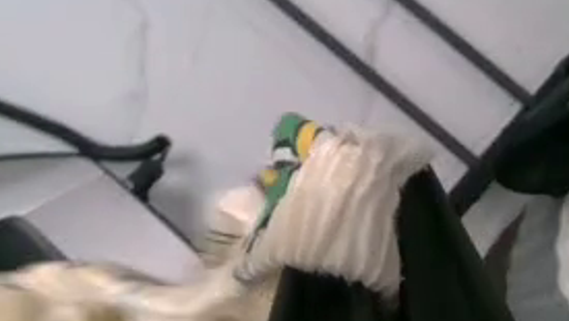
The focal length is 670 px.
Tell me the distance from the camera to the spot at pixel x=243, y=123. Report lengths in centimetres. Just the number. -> 99.2
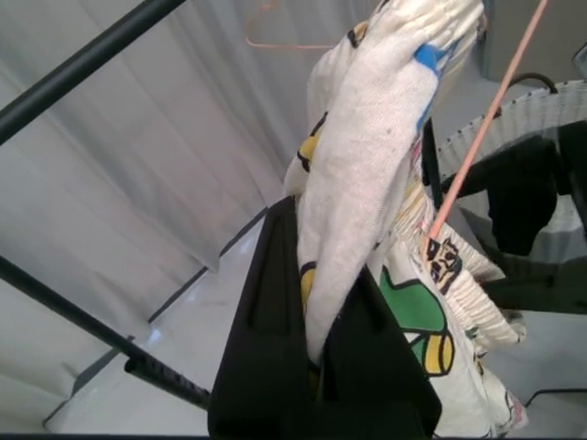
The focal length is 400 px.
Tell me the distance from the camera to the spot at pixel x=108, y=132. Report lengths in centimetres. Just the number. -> 122.1
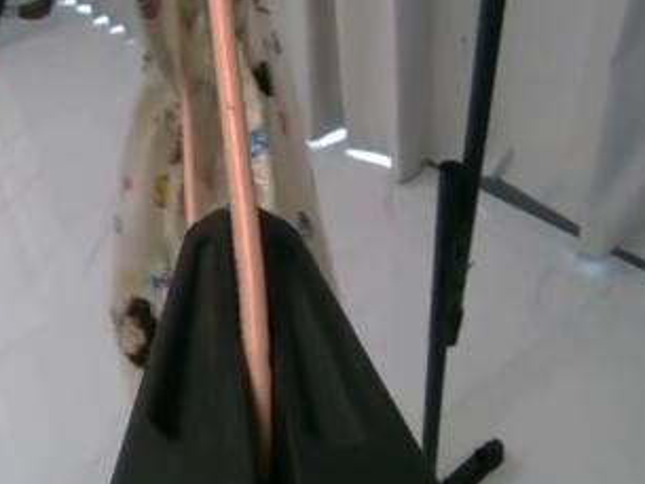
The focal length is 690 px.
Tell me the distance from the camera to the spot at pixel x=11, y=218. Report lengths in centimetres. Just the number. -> 194.6
